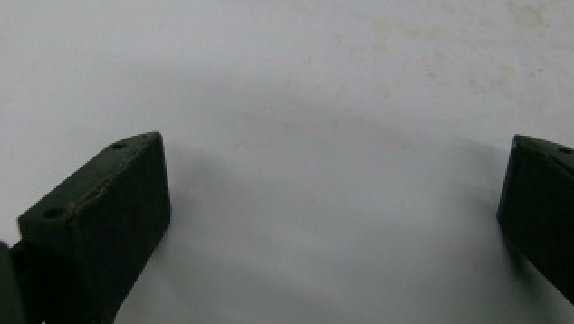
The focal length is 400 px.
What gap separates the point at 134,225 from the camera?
0.251ft

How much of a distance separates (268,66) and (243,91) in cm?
1.2

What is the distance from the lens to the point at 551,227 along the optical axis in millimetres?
75

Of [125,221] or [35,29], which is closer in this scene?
[125,221]

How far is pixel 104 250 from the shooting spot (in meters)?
0.067

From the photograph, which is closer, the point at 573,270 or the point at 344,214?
the point at 573,270

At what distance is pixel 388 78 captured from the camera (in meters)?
0.121

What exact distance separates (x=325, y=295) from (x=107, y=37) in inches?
4.14

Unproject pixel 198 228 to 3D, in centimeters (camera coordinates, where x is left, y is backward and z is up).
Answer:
(2.3, -10.3, -1.7)

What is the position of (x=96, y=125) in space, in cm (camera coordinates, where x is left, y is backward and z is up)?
(5.5, -11.6, 1.1)

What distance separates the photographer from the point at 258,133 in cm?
11.4

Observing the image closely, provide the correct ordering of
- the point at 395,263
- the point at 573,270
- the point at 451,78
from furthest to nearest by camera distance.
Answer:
the point at 451,78, the point at 395,263, the point at 573,270

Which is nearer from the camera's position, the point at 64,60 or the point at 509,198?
the point at 509,198

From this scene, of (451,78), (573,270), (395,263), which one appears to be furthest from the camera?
(451,78)

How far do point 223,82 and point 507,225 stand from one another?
87mm

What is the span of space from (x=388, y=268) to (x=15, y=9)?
14.6cm

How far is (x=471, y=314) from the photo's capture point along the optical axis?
0.309 feet

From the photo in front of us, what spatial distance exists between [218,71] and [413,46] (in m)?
0.064

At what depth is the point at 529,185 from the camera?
0.080 metres

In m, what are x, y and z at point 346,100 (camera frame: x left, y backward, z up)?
(-0.018, -0.118, 0.019)

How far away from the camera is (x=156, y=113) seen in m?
0.117

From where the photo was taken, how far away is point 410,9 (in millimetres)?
132
